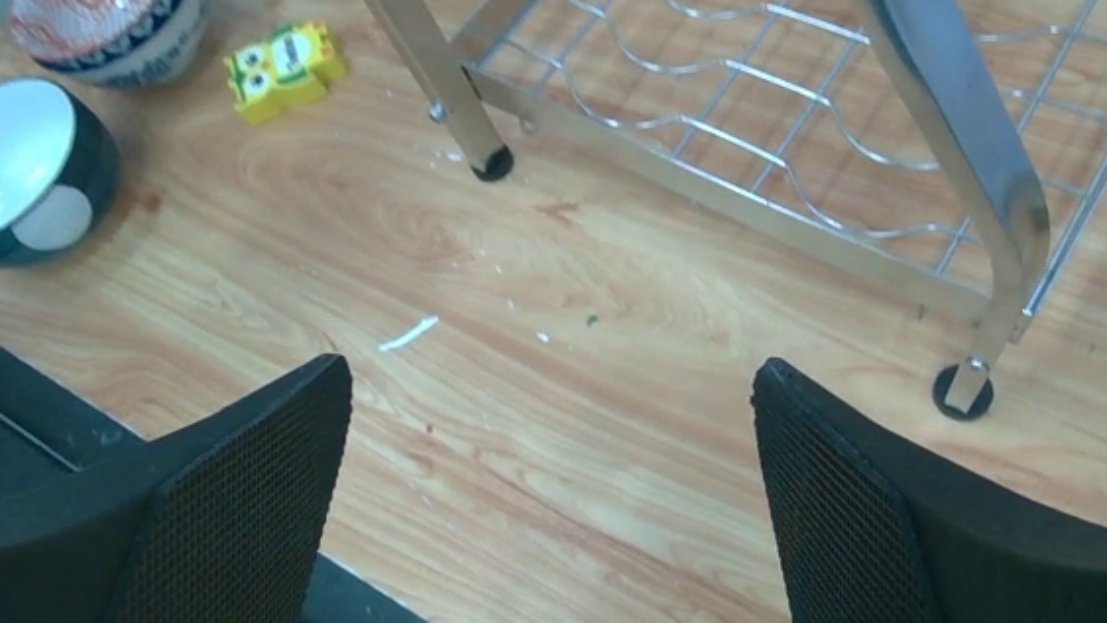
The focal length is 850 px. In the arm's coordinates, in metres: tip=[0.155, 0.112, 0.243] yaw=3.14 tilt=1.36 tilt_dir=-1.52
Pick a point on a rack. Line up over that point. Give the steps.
Rack: at (919, 56)
Spot straight below the gripper: (699, 568)
Gap right in the image ≈ 0.077 m
Gap up in the image ≈ 0.073 m
Image right, in the arm's axes = (cos(yaw), sin(yaw)) = (cos(3.14), sin(3.14)) = (-1.000, 0.002)
Image up, in the arm's axes = (-sin(yaw), cos(yaw)) = (-0.002, -1.000)
Move = gap right × image right + gap up × image up = 0.077 × (-1.000, 0.002) + 0.073 × (-0.002, -1.000) = (-0.077, -0.073) m
Target = tip + move = (0.155, 0.112) + (-0.077, -0.073) = (0.078, 0.039) m
Distance to move = √((-0.077)² + (-0.073)²) = 0.106 m
Lined up already (within 0.02 m)? 0.106 ≥ 0.02, so no
